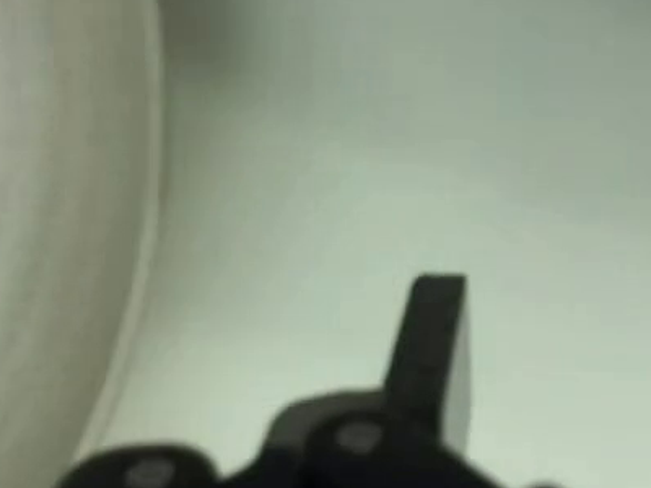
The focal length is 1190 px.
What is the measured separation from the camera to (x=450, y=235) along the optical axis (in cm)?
21.1

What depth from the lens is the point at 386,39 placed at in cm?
20.4

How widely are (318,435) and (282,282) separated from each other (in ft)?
0.327

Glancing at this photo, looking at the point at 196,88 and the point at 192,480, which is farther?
the point at 196,88

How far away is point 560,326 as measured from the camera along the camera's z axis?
8.39 inches

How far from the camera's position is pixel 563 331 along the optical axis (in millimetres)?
213

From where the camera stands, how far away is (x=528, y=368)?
0.216 metres

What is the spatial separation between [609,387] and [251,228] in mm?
70

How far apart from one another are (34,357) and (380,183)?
6.3 centimetres

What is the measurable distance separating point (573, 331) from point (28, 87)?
101mm

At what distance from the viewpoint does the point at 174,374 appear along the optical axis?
0.738ft

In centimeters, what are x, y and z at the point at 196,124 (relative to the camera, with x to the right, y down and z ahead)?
(-2.2, -2.1, 21.2)

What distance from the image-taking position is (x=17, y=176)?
209 millimetres

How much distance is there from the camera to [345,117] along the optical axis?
20.8 cm

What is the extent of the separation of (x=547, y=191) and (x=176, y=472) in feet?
0.361

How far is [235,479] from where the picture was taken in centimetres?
12.2

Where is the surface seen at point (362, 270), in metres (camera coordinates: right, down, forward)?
(0.007, 0.005, 0.215)

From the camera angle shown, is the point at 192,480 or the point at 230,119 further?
the point at 230,119

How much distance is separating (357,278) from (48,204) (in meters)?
0.053

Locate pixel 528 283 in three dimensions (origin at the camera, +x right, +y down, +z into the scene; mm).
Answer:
(36, 7, 212)
